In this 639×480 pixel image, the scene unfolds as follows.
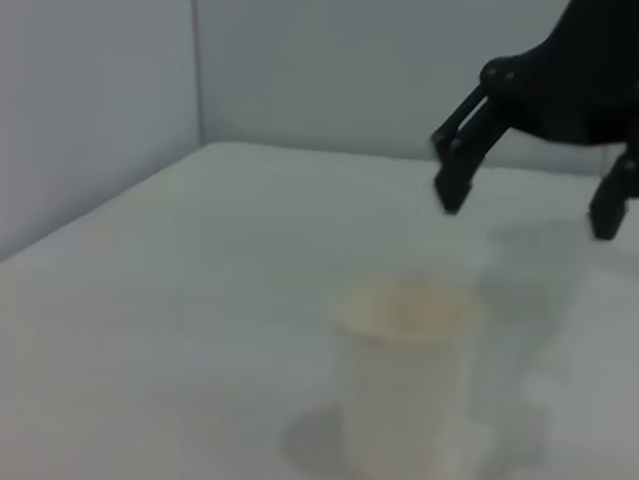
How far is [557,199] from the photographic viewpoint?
86.2 centimetres

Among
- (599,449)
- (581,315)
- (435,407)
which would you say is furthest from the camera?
(581,315)

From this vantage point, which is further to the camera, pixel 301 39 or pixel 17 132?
pixel 301 39

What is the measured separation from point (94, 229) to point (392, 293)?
360 mm

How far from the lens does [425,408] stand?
431 millimetres

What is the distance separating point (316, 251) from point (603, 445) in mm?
288

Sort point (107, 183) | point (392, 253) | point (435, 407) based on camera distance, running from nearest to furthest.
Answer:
point (435, 407), point (392, 253), point (107, 183)

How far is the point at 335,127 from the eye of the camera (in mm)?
986

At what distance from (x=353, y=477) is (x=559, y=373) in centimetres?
15.8

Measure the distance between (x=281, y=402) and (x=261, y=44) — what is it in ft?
1.723

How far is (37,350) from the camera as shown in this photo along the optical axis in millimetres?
576

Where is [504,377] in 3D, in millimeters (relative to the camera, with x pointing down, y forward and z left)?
(76, 561, -102)

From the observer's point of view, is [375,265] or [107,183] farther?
[107,183]

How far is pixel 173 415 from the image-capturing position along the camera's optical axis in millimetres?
513

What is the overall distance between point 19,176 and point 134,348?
0.205m

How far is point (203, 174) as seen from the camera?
2.956 feet

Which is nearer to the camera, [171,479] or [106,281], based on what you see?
[171,479]

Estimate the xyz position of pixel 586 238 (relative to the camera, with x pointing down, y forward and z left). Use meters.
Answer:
(-0.001, 0.773, -0.202)

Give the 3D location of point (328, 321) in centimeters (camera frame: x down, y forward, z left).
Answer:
(5.0, 62.3, -0.6)

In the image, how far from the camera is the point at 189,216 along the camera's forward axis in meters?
0.799

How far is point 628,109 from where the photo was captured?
1.434 feet

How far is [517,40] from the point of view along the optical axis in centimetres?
90.7

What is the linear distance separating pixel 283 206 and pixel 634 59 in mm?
422
